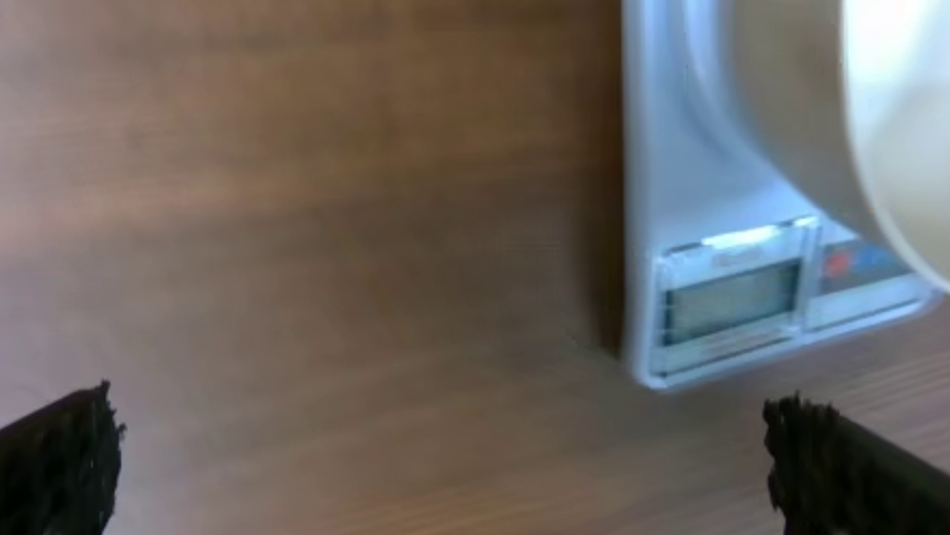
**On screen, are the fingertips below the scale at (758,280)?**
yes

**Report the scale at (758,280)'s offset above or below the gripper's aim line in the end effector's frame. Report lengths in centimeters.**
down: 7.7 cm

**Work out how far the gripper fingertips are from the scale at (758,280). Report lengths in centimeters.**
~20.5 cm

